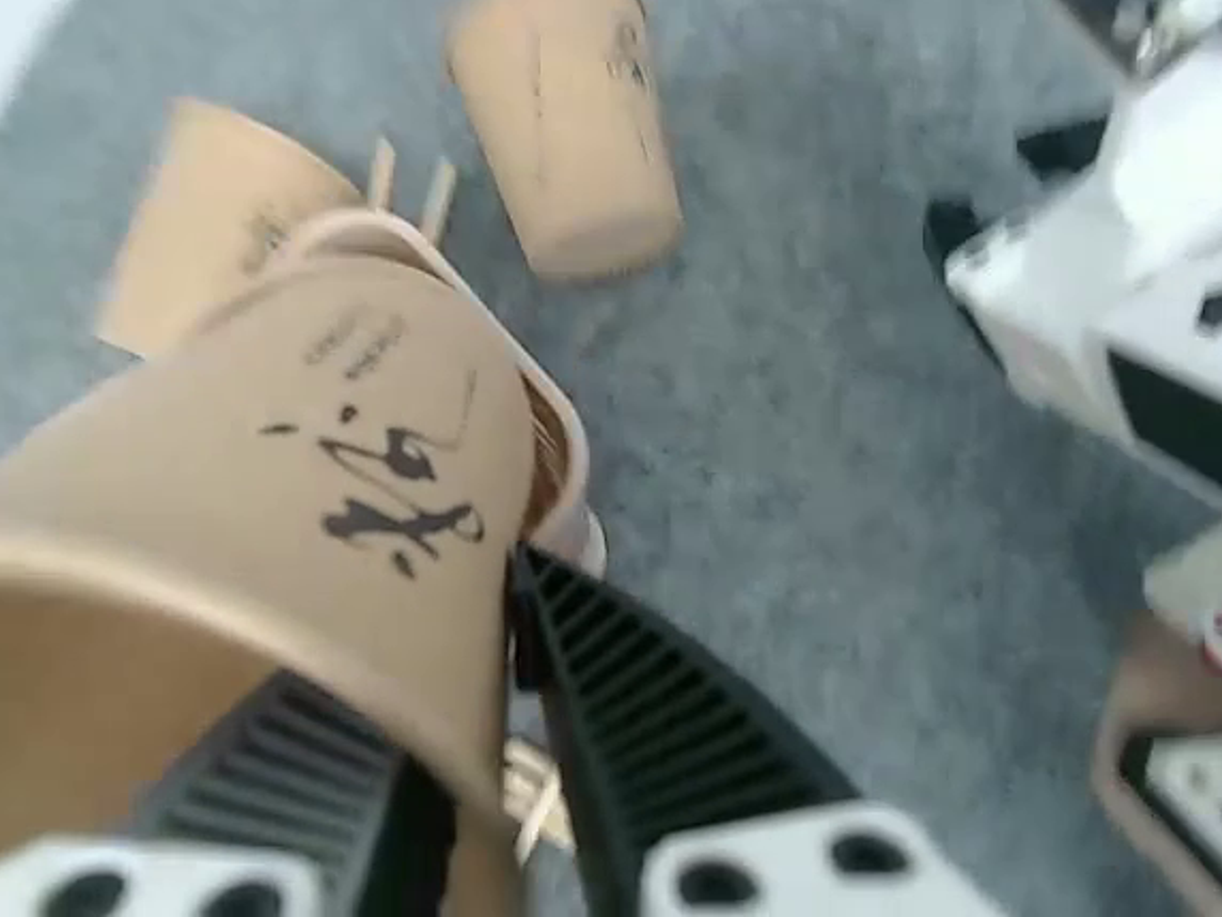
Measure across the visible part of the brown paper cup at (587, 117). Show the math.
Physical size ≈ 6.0 cm
Edge pixels: (480, 137), (657, 105)
Apparent size = sqrt((657 - 480)^2 + (137 - 105)^2) = 180 px
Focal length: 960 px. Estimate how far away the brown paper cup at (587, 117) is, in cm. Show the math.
Depth = focal length * physical size / apparent size = 960 * 6.0 / 180 = 32.0 cm
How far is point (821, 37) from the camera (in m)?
0.365
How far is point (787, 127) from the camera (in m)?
0.357
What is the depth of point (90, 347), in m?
0.401
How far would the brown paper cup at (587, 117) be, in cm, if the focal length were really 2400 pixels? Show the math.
Depth = focal length * physical size / apparent size = 2400 * 6.0 / 180 = 80.0 cm
